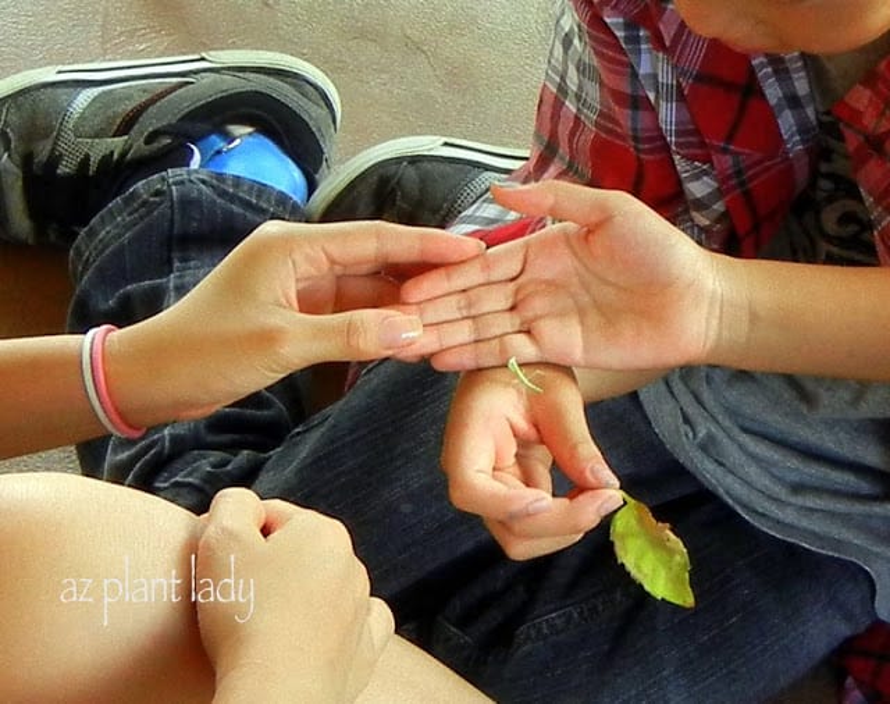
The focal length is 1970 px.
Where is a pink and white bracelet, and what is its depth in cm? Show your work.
Location: (102, 384)
Edge pixels: (88, 331), (120, 436)
Apparent size = sqrt((120 - 88)**2 + (436 - 331)**2) = 110 px
Physical size ~ 4.5 cm
Depth = focal length * physical size / apparent size = 1970 * 4.5 / 110 = 80.6 cm
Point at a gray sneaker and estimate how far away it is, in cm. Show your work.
Location: (412, 181)
Edge pixels: (309, 201), (526, 159)
Apparent size = sqrt((526 - 309)**2 + (201 - 159)**2) = 221 px
Physical size ~ 11.6 cm
Depth = focal length * physical size / apparent size = 1970 * 11.6 / 221 = 103.4 cm
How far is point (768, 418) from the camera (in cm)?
85.2
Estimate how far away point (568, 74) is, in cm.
90.6
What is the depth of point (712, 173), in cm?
85.6
